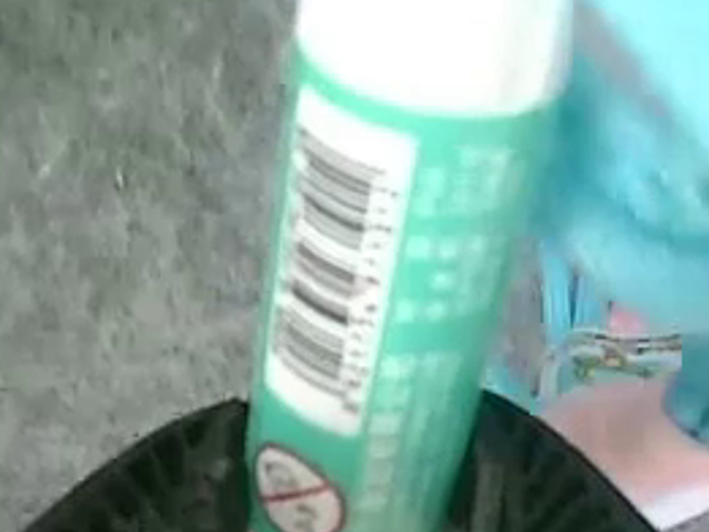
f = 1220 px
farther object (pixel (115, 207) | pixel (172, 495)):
pixel (115, 207)
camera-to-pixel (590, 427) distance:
23 centimetres
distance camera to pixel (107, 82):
21 centimetres
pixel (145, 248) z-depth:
23 centimetres
